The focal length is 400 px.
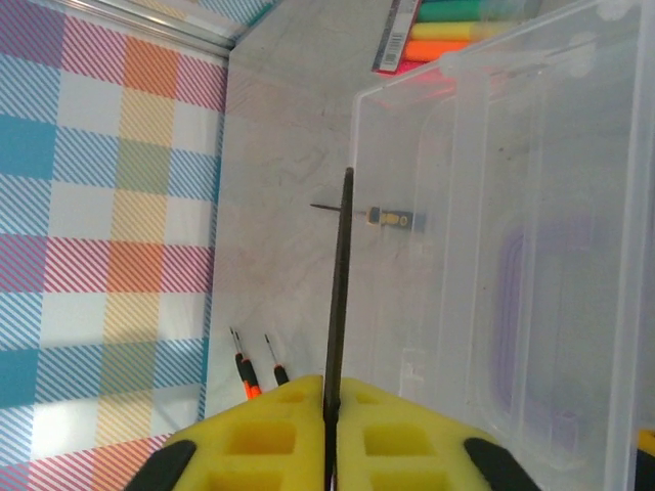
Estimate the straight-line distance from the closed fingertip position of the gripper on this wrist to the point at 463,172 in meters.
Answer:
0.110

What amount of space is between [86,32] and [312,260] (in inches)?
21.55

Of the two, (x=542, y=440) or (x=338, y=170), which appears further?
(x=338, y=170)

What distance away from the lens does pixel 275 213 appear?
0.537 m

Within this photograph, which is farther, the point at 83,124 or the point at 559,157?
the point at 83,124

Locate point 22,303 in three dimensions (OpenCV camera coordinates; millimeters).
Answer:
(-456, 86, 603)

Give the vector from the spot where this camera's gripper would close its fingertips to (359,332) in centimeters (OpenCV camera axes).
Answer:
(3.4, 4.7, 29.2)

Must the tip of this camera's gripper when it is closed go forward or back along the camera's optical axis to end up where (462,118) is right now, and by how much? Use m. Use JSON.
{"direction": "forward", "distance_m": 0.068}

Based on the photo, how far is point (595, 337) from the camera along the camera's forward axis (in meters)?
0.222

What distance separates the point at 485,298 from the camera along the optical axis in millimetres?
279

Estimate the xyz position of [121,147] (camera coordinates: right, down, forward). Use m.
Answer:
(-0.340, -0.167, 0.675)

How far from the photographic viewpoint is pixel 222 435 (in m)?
0.065

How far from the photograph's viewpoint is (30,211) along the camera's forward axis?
0.606m

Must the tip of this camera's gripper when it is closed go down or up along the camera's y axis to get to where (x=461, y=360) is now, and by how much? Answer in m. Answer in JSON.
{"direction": "down", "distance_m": 0.048}

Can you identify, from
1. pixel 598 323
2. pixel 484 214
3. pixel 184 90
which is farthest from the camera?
pixel 184 90

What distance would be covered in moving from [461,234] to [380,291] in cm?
20.7

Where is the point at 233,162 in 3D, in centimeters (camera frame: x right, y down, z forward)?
(-14.8, -14.1, 66.8)

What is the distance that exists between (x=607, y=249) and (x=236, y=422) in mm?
230

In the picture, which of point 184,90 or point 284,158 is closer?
point 284,158

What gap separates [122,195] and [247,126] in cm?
24.8

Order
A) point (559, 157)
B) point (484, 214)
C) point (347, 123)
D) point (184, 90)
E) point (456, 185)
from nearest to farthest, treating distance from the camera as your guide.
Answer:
1. point (456, 185)
2. point (559, 157)
3. point (484, 214)
4. point (347, 123)
5. point (184, 90)

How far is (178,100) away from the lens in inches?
28.56

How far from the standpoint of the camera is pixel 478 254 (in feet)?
0.935

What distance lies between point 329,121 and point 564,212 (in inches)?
10.91

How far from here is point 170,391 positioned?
28.89 inches

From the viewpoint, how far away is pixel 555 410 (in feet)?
0.775

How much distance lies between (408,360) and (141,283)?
53.6 centimetres
